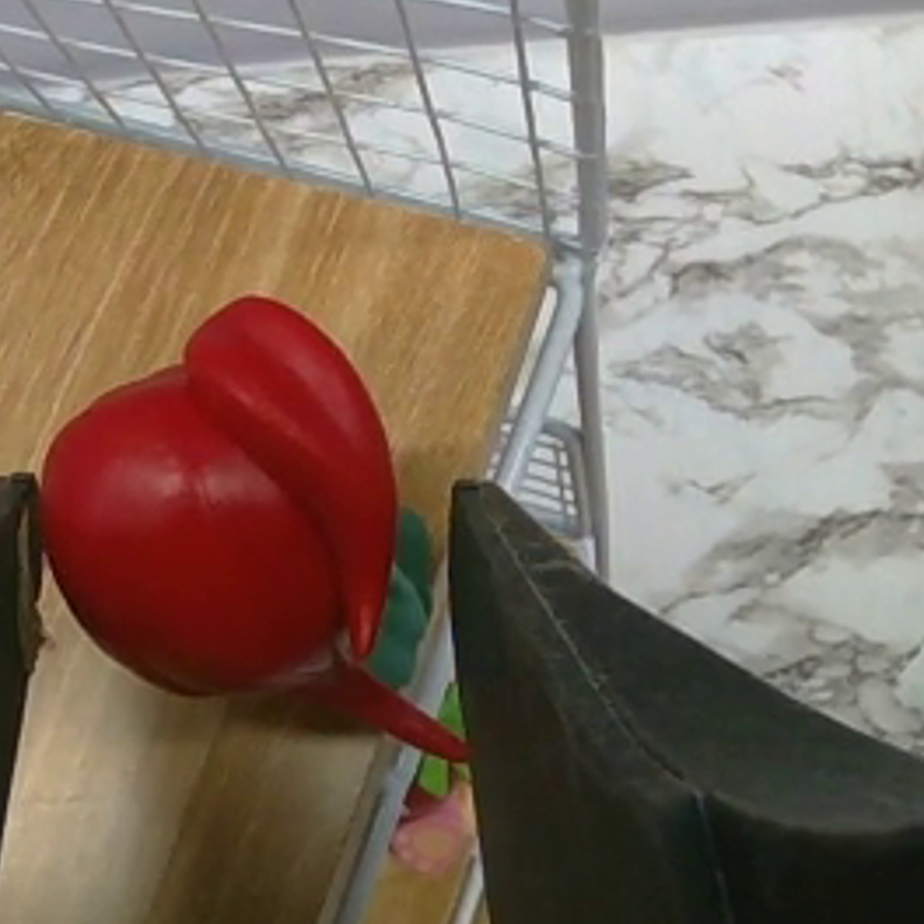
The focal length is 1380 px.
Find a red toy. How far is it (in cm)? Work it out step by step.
Location: (225, 495)
Opposite edges: (68, 599), (397, 518)
Apparent span = sqrt((397 - 68)^2 + (599 - 518)^2) = 339 px
Physical span ≈ 3.3 cm
Distance = focal length * physical span / apparent span = 1380 * 3.3 / 339 = 13.4 cm
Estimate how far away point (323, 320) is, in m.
0.178
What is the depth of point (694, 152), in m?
0.629
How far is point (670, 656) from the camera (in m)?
0.094
